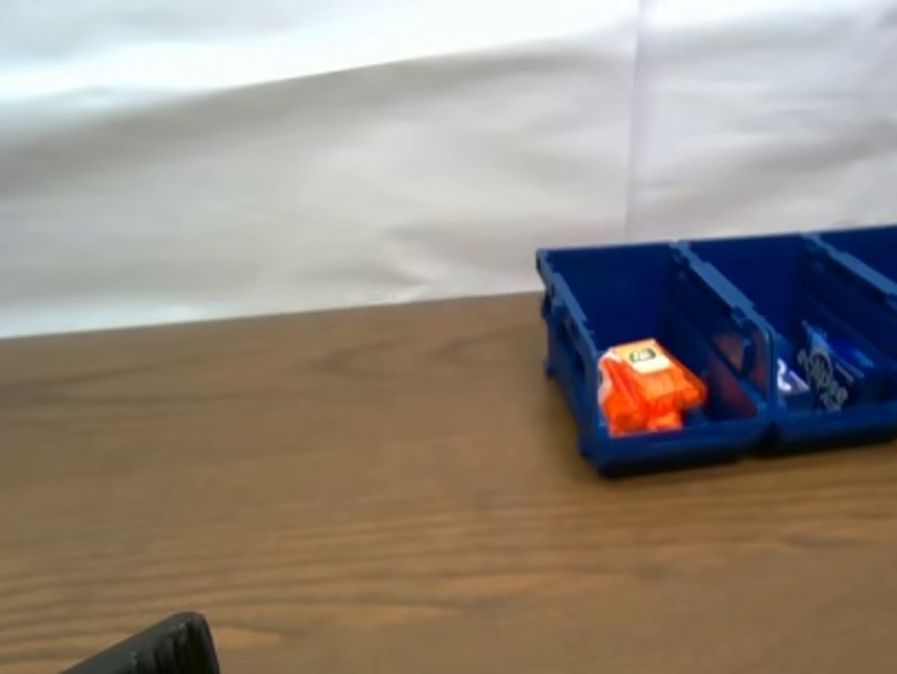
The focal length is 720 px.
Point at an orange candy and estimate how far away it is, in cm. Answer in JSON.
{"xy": [647, 391], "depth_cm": 40.8}
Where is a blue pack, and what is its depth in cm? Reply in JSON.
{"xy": [864, 333], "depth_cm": 45.2}
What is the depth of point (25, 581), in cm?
33.7
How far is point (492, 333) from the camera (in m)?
0.558
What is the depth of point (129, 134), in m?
0.503
